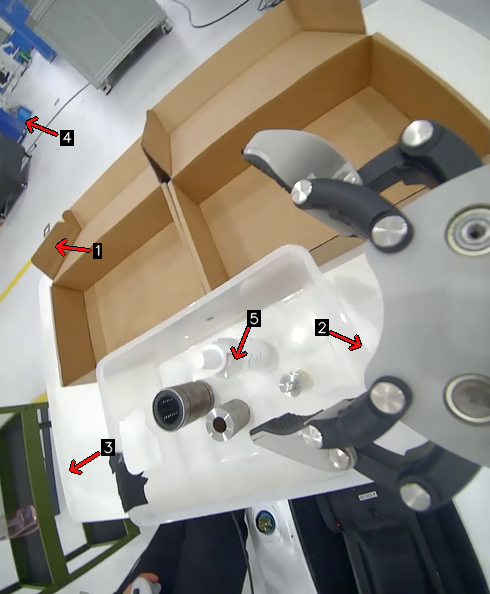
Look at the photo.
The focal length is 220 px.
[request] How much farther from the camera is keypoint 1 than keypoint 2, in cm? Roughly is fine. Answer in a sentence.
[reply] Keypoint 1 is farther from the camera than keypoint 2 by 22 cm.
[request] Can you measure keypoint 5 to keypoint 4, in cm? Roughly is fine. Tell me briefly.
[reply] From keypoint 5 to keypoint 4 it is 533 cm.
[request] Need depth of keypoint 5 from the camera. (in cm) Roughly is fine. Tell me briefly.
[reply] The camera depth at keypoint 5 is 21 cm.
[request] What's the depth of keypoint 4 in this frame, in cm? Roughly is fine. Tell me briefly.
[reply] Keypoint 4 is at a depth of 315 cm.
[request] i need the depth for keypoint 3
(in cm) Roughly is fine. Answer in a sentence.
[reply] Seen from the camera, keypoint 3 lies at a depth of 42 cm.
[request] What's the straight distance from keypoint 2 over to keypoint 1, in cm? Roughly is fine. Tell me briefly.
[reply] The distance of keypoint 2 from keypoint 1 is about 60 cm.
